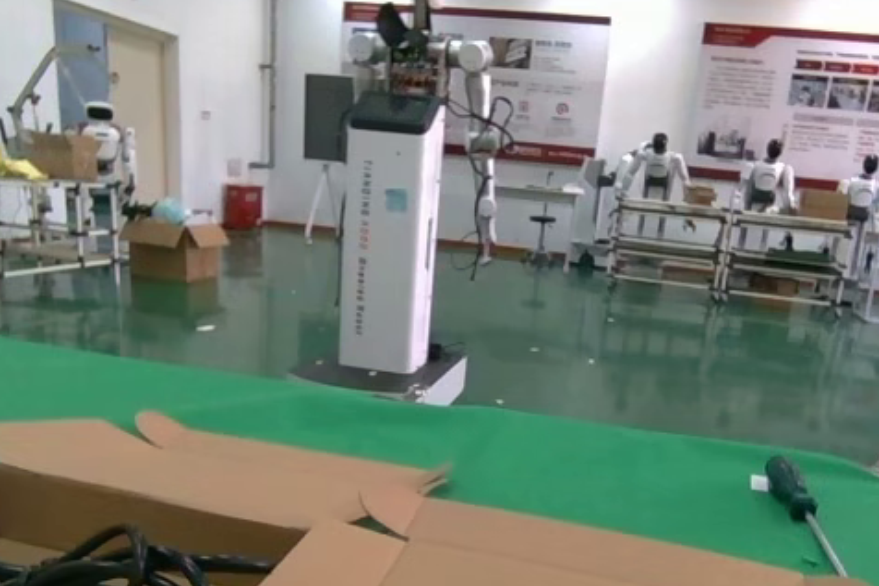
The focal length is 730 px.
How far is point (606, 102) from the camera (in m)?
6.204
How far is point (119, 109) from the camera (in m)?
5.661
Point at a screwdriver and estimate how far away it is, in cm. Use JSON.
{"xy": [789, 488], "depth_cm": 65.5}
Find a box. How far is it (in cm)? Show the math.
Pixel: (168, 252)
Endpoints: (132, 247), (220, 255)
Span in pixels = √((220 − 132)² + (255 − 247)²) = 88 px
Physical span ≈ 60.3 cm
Distance from the camera = focal length × physical span ÷ span in pixels = 730 × 60.3 ÷ 88 = 500.2 cm
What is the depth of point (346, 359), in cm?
262.5
